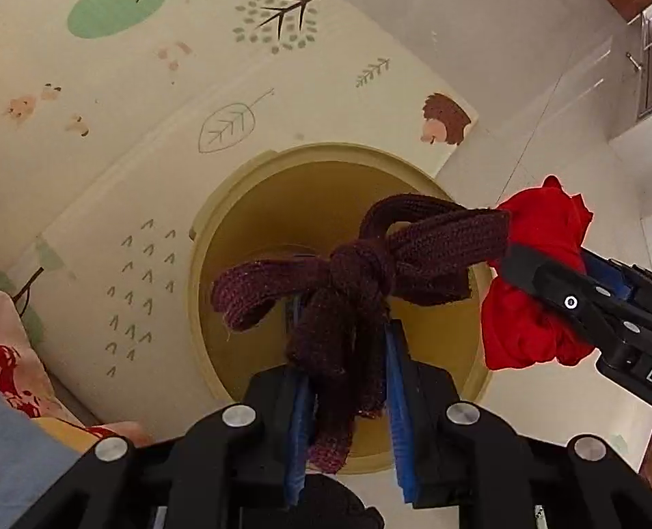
[INFO] nearest pick (pixel (153, 69), pixel (516, 259)): Pixel (516, 259).
[INFO] pixel (175, 55) distance from viewpoint: 25.1 inches.
[INFO] depth at pixel (568, 249): 6.4 inches.
[INFO] viewer distance to pixel (629, 65): 47.2 inches.
